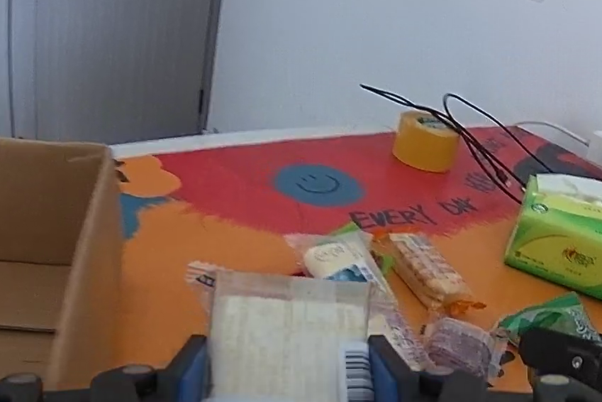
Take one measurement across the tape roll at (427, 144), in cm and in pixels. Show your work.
Physical span ≈ 7.8 cm
Edges: (396, 134), (457, 150)
Span in the image = √((457 - 396)² + (150 - 134)²) = 63 px
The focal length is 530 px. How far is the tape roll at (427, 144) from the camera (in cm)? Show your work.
Depth = focal length · physical span / span in the image = 530 · 7.8 / 63 = 65.6 cm
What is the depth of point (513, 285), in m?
0.448
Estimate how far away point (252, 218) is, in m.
0.474
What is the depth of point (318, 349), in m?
0.146
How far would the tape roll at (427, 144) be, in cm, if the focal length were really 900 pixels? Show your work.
Depth = focal length · physical span / span in the image = 900 · 7.8 / 63 = 111.4 cm
